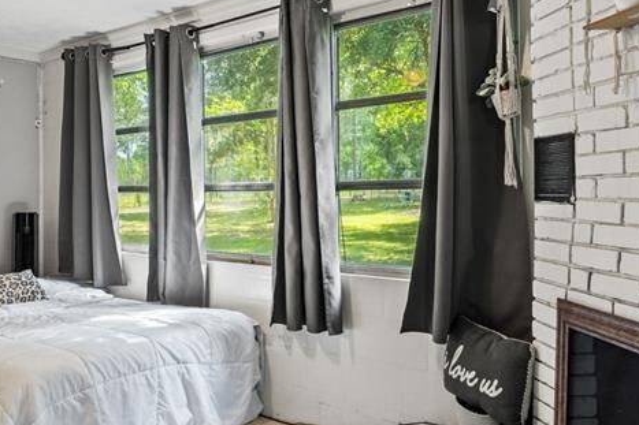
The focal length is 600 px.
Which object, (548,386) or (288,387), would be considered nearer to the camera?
(548,386)

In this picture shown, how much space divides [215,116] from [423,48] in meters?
1.43

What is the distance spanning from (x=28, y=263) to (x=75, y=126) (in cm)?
115

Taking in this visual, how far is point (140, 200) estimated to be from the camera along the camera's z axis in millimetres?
4311

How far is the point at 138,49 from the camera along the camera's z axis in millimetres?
4093

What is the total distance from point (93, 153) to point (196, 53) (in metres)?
1.11

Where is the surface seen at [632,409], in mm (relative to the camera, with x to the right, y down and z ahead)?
(880, 560, 1865)

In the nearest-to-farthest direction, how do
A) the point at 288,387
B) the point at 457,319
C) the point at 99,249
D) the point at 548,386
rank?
the point at 548,386
the point at 457,319
the point at 288,387
the point at 99,249

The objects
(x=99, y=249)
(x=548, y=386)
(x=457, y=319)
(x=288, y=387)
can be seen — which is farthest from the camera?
(x=99, y=249)

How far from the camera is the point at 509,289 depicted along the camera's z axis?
258 cm

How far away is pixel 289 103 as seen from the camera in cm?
319

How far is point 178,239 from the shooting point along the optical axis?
12.2ft

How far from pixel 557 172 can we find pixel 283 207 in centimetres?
147

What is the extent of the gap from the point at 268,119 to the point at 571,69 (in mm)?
1885

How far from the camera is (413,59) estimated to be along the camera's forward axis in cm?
307

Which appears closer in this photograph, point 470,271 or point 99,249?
point 470,271

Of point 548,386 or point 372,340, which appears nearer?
point 548,386

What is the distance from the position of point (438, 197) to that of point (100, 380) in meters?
1.65

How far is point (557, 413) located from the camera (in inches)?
83.8

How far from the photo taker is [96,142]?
4.13 metres

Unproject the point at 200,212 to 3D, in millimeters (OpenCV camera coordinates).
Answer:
(-768, -5, 3732)

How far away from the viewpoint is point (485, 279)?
2694 millimetres

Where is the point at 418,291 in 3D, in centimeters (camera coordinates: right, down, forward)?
(43, 36, 283)
